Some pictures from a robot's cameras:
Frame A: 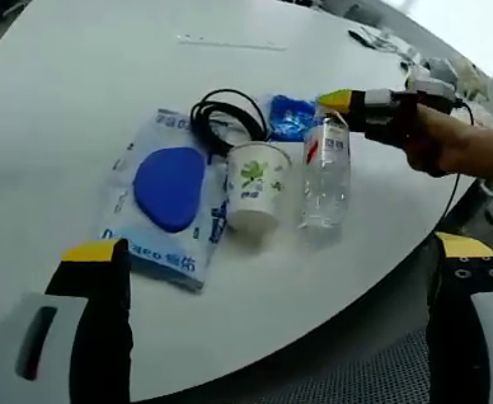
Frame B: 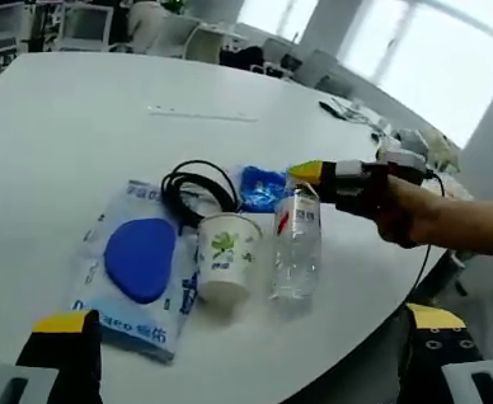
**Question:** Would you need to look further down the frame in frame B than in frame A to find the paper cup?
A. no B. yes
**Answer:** B

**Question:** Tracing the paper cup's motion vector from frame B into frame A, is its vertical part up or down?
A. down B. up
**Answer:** B

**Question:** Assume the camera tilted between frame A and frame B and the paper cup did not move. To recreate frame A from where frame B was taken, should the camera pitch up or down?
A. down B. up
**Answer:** A

